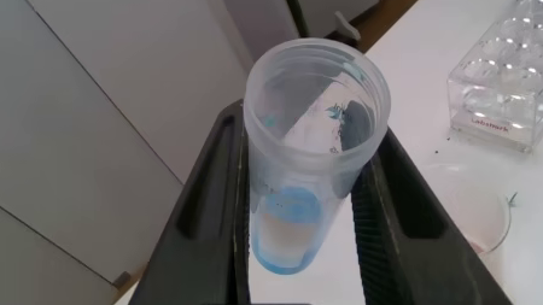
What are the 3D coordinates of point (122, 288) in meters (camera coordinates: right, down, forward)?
(-0.519, 0.474, 1.365)

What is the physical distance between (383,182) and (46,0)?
100.1 centimetres

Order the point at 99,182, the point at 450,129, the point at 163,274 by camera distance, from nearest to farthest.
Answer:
1. the point at 163,274
2. the point at 450,129
3. the point at 99,182

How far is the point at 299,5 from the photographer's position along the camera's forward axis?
1619 millimetres

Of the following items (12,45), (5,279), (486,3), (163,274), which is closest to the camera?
(163,274)

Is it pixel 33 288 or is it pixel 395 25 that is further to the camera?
pixel 33 288

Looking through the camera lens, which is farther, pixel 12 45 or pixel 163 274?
pixel 12 45

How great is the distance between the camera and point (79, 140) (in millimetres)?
1059

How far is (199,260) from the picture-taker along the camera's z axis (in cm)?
7.4

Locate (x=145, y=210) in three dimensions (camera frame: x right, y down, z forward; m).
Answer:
(-0.420, 0.192, 1.298)

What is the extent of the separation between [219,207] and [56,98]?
1053 millimetres

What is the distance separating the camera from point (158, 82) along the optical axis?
1.040 m

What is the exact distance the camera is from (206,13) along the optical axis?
2.933ft

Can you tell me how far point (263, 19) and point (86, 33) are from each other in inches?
19.95

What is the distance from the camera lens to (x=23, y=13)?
85.3cm

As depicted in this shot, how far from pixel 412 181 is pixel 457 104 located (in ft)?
1.144

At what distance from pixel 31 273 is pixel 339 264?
3.385 ft

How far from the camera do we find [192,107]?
110.7 centimetres

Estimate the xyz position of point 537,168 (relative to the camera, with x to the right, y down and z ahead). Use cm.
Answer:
(24.6, 1.4, 36.8)

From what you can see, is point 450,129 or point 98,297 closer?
point 450,129

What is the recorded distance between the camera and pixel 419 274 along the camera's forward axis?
7.3 centimetres

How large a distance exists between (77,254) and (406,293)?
1.329 meters

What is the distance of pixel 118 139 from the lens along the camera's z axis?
113.4 centimetres
